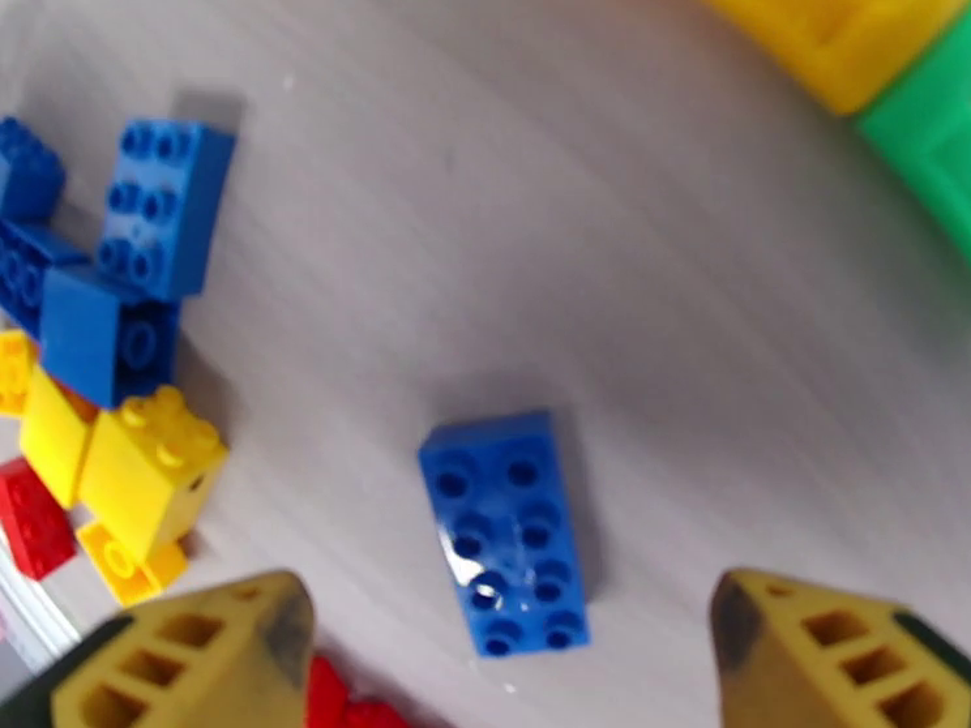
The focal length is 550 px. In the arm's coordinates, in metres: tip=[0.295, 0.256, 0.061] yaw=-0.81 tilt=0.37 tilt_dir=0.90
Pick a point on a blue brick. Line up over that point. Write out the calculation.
Blue brick: pixel (491, 470)
Where the gripper would land: (536, 534)
Offset right in the picture ≈ -0.010 m
Offset up in the picture ≈ 0.015 m
Picture right, in the arm's axes = (cos(yaw), sin(yaw)) = (cos(-0.81), sin(-0.81)) = (0.689, -0.724)
Picture up, in the arm's axes = (-sin(yaw), cos(yaw)) = (0.724, 0.689)
Move = offset right × picture right + offset up × picture up = -0.010 × (0.689, -0.724) + 0.015 × (0.724, 0.689) = (0.004, 0.018) m
New position = tip + move = (0.295, 0.256) + (0.004, 0.018) = (0.299, 0.274) m
Distance to move = √(0.004² + 0.018²) = 0.018 m
Lined up before the move (within 0.02 m)? 0.018 < 0.02, so yes
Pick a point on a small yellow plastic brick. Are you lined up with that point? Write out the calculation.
Small yellow plastic brick: pixel (154, 459)
Where the gripper would land: (536, 534)
Offset right in the picture ≈ -0.101 m
Offset up in the picture ≈ 0.013 m
Picture right, in the arm's axes = (cos(yaw), sin(yaw)) = (cos(-0.81), sin(-0.81)) = (0.689, -0.724)
Picture up, in the arm's axes = (-sin(yaw), cos(yaw)) = (0.724, 0.689)
Move = offset right × picture right + offset up × picture up = -0.101 × (0.689, -0.724) + 0.013 × (0.724, 0.689) = (-0.060, 0.082) m
New position = tip + move = (0.295, 0.256) + (-0.060, 0.082) = (0.235, 0.338) m
Distance to move = √((-0.060)² + 0.082²) = 0.102 m
Lined up (within 0.02 m)? 0.102 ≥ 0.02, so no
